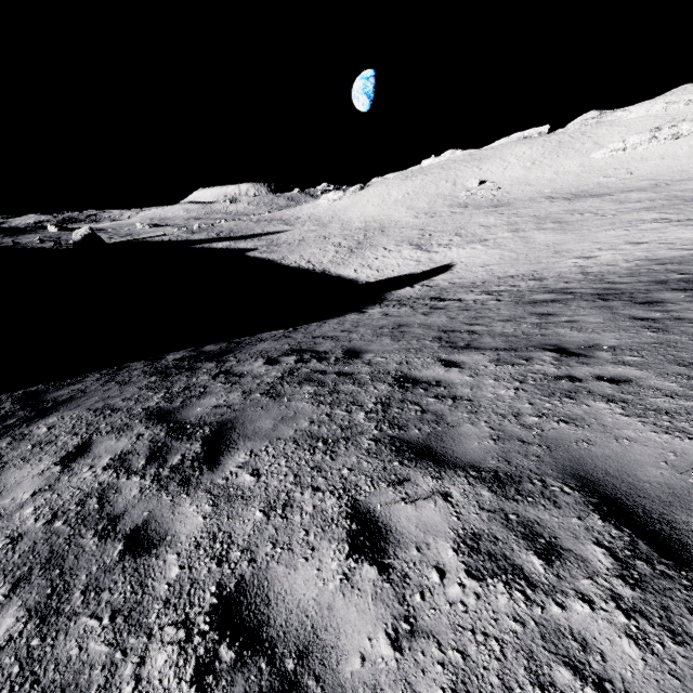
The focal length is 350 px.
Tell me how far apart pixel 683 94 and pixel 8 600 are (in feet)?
307

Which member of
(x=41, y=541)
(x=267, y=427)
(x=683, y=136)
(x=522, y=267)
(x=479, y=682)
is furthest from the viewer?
(x=683, y=136)

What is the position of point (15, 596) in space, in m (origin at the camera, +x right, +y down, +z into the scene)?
(-2.50, 1.89, 2.62)

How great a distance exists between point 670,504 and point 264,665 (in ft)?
9.95

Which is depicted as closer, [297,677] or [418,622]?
[297,677]

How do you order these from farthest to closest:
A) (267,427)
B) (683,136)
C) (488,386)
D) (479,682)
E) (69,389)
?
1. (683,136)
2. (69,389)
3. (488,386)
4. (267,427)
5. (479,682)

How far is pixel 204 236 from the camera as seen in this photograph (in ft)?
237

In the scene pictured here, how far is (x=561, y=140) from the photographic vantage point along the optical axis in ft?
209

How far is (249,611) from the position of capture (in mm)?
2309

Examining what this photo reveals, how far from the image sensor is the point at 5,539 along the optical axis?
3.17m

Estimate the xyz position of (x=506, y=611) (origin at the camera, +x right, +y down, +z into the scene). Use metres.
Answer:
(0.96, 1.58, 2.07)

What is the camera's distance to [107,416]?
5637 mm

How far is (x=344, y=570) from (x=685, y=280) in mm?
14101

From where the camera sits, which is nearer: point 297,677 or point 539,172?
point 297,677

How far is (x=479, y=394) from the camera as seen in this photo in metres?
4.90

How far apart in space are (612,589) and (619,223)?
35745mm

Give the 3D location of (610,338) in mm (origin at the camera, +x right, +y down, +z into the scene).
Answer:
(4940, -152, 6492)

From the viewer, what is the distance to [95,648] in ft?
7.29

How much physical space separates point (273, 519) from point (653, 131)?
74250 millimetres

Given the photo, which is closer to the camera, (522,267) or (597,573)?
(597,573)

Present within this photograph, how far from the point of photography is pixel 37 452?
15.6 ft

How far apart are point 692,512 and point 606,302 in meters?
9.21

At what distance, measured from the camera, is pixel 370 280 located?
3247cm
